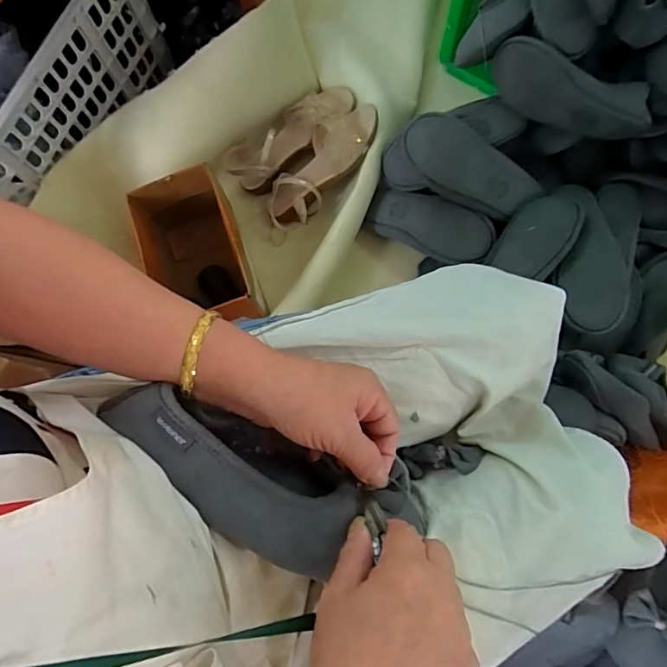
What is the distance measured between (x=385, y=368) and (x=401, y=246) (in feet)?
1.636

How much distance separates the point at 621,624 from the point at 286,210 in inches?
30.30

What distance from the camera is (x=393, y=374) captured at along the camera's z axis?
0.382 metres

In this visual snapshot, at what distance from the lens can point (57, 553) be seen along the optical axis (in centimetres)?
18.1

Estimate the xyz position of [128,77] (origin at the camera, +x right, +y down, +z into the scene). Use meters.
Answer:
(-0.356, -0.444, 0.844)

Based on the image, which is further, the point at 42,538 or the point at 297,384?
the point at 297,384

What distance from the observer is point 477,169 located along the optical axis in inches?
29.05

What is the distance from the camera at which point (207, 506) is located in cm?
32.0

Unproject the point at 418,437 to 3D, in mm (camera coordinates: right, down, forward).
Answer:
(72, 89, 411)

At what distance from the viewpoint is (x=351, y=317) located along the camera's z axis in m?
0.404

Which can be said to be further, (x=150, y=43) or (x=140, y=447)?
(x=150, y=43)

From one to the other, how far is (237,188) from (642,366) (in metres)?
0.719

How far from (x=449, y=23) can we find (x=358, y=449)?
819 mm

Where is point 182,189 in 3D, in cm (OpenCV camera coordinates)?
(-23.6, -22.5, 76.1)

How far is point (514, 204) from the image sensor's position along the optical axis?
0.740 meters

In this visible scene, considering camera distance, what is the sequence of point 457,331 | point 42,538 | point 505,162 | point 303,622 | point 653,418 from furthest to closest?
point 505,162
point 653,418
point 457,331
point 303,622
point 42,538

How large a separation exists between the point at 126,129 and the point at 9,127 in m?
0.172

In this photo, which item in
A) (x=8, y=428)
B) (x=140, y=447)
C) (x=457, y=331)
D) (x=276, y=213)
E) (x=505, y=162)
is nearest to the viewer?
(x=8, y=428)

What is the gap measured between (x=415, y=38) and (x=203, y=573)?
934mm

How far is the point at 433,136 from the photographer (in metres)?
0.724

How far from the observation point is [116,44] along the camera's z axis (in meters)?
0.790

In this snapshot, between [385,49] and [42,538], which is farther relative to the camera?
[385,49]

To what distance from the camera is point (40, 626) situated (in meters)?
0.173
